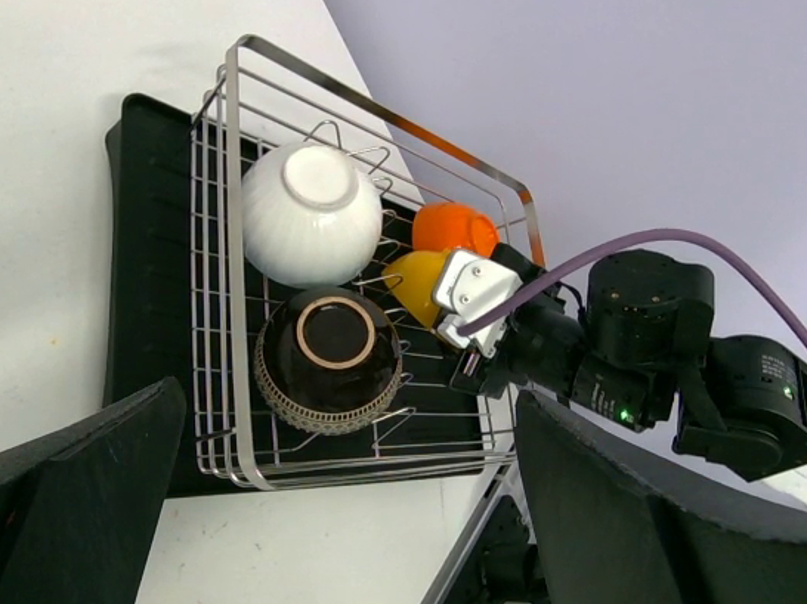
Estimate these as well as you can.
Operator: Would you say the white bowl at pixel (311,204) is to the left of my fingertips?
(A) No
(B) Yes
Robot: B
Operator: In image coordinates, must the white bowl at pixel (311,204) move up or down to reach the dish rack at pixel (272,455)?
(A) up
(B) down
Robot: B
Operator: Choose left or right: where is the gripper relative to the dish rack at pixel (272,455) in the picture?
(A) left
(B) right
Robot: B
